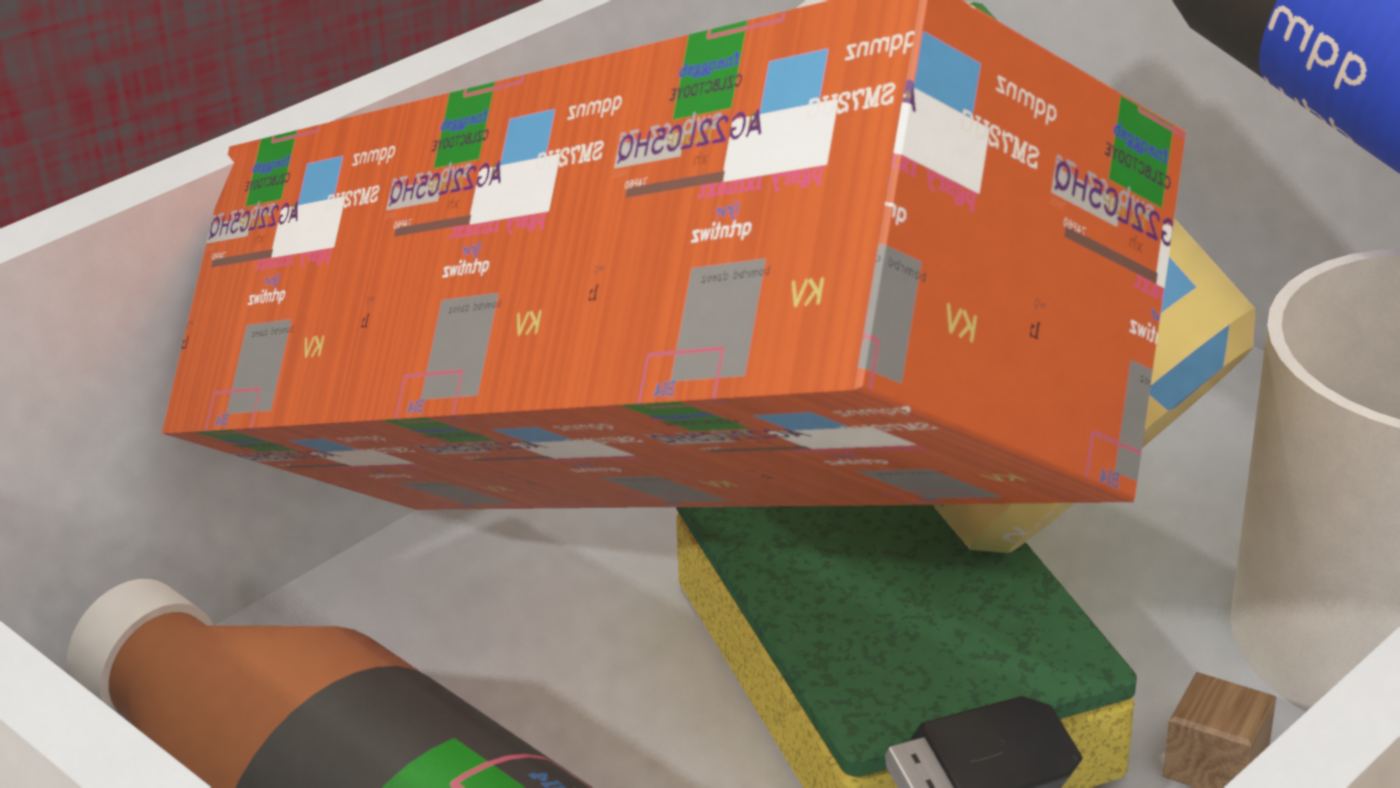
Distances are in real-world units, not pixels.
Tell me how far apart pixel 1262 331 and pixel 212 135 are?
0.585 metres

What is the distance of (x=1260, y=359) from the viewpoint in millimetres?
645

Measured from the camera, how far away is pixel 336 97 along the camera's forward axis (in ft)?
1.759

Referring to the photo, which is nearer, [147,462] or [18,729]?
[18,729]

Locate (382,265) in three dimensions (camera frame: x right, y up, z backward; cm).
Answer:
(-6.3, 2.5, -45.1)

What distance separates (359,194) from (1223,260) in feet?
0.929

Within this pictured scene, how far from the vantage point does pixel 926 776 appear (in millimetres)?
454

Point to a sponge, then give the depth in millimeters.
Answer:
(893,634), 502 millimeters

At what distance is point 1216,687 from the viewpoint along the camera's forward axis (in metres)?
0.501

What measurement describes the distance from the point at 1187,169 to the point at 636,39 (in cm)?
16.4

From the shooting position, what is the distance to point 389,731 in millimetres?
433

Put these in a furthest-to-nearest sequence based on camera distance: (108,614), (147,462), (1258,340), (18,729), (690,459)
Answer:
1. (1258,340)
2. (147,462)
3. (108,614)
4. (690,459)
5. (18,729)

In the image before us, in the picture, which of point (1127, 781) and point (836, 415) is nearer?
point (836, 415)

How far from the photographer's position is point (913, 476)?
397 mm

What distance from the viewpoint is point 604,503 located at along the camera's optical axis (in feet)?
1.590

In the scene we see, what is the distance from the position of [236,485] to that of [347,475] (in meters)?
0.049

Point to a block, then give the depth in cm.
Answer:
[1216,732], 49.0 cm

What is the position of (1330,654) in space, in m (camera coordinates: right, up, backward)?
(0.141, -0.058, -0.508)

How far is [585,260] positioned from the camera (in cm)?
40.1
